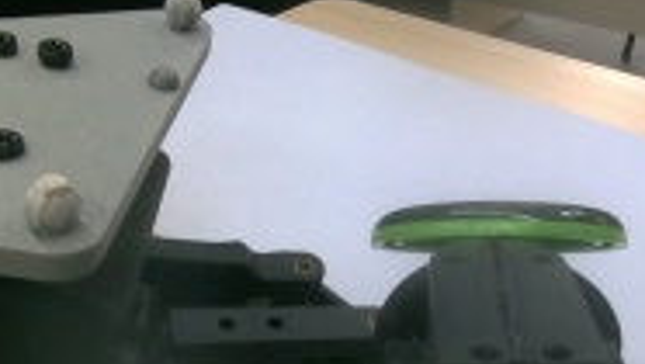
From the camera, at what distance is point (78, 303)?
4.10 inches

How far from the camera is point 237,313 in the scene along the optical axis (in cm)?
15.8

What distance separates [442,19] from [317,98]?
1033 mm

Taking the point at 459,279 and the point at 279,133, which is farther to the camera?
the point at 279,133

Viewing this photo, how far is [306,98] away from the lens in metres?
0.438

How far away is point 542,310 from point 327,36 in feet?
1.437

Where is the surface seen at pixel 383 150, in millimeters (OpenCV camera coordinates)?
(32, -15, 380)

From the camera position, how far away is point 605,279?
279mm

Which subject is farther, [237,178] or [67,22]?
[237,178]

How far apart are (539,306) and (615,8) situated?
1.537 meters

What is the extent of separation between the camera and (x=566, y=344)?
0.248 feet

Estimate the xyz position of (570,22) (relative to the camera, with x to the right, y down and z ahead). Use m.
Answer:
(0.518, -0.332, 1.550)

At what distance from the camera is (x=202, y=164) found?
391 millimetres

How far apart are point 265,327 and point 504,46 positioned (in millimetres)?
406

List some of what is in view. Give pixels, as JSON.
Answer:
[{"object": "green-edged lid", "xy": [497, 223]}]

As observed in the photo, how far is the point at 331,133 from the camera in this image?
1.312 feet

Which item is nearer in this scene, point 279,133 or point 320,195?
point 320,195

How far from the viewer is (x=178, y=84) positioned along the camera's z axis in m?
0.116
